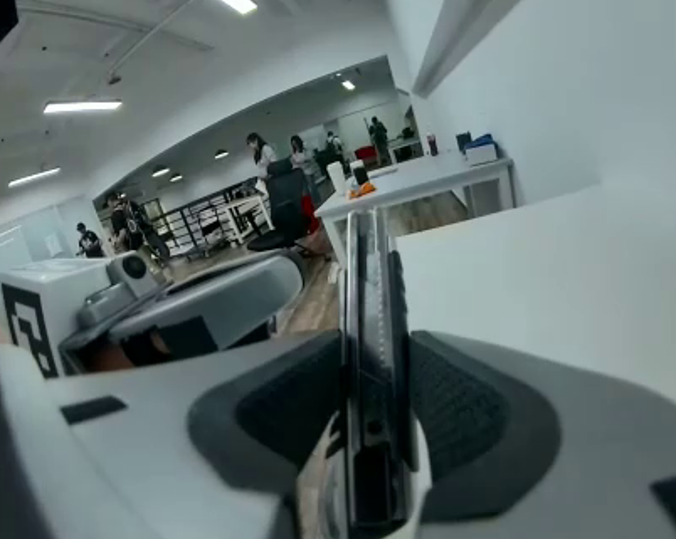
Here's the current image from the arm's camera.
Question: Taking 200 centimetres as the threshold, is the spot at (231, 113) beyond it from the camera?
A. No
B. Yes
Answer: B.

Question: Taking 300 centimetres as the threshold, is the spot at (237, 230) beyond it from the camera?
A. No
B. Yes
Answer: B.

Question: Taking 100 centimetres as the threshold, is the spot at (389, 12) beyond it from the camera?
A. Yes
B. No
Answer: A.

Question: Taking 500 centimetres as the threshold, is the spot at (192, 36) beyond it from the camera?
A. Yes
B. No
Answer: B.

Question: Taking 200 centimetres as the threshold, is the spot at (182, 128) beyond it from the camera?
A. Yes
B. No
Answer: A.

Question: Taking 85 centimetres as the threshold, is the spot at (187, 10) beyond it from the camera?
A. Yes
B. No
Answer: A.

